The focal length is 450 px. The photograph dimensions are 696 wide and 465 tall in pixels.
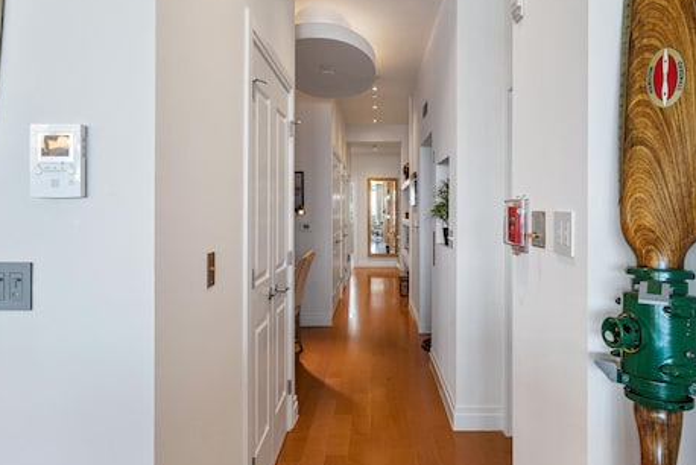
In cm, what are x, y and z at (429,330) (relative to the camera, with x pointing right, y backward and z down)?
(98, -537, 117)

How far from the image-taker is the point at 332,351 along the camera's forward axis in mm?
4632

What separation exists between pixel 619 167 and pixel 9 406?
1615mm

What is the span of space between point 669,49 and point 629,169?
0.25m

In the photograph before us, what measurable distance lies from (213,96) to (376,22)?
295 centimetres

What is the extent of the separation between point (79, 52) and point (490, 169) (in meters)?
2.42

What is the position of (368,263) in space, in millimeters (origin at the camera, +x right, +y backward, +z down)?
(581, -12174, 836)

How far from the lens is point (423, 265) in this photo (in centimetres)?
525

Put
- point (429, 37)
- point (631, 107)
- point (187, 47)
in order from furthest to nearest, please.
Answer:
point (429, 37), point (187, 47), point (631, 107)

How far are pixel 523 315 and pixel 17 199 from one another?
1582 mm

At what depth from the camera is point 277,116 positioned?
101 inches

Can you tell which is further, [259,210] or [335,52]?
[335,52]

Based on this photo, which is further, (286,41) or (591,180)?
(286,41)

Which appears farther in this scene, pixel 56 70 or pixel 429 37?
pixel 429 37

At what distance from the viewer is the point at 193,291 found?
1380 millimetres

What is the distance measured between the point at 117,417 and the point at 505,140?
2.60m

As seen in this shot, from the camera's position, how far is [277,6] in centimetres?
251

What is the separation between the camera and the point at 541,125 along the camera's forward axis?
145cm

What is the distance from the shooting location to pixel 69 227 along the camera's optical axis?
45.4 inches

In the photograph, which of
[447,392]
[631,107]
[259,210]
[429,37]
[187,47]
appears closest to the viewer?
[631,107]

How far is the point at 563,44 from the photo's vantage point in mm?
1265

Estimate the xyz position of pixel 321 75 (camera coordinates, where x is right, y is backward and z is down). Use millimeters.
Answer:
(-230, -4101, -1424)

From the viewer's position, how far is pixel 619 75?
108 centimetres
